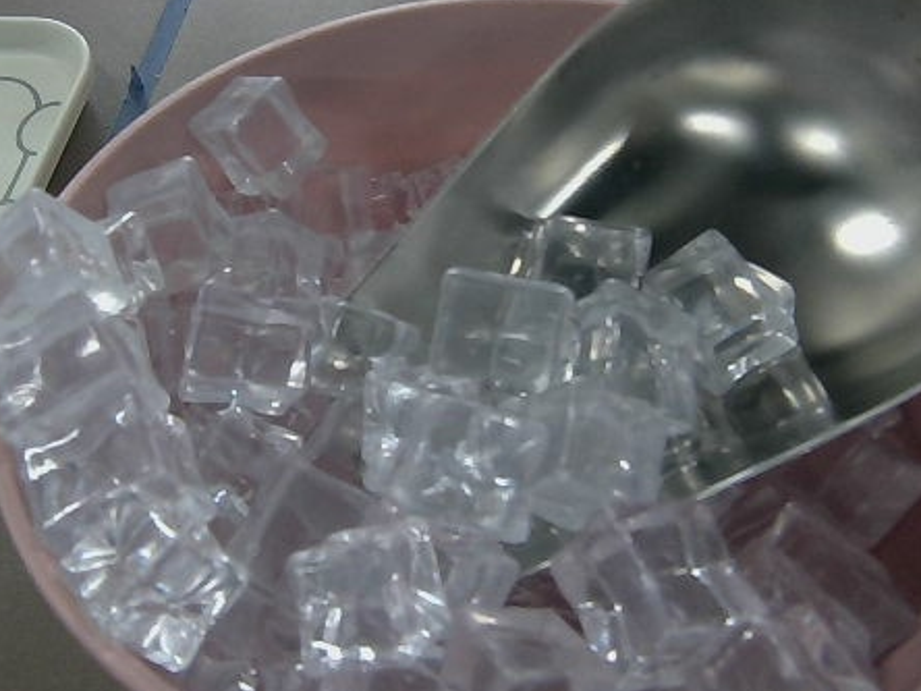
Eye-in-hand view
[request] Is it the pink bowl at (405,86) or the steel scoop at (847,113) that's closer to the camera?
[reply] Should be the steel scoop.
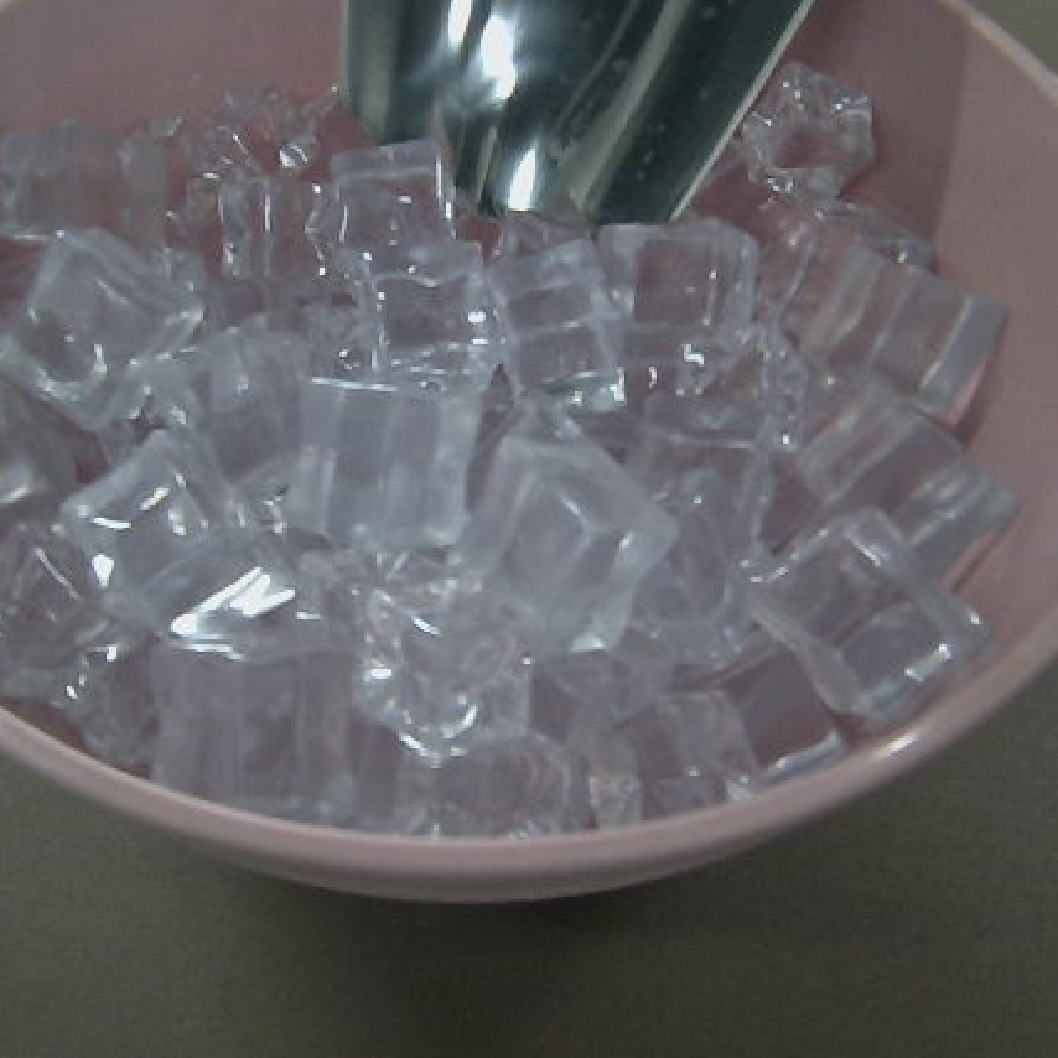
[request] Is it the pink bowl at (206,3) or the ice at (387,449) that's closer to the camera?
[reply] Should be the ice.
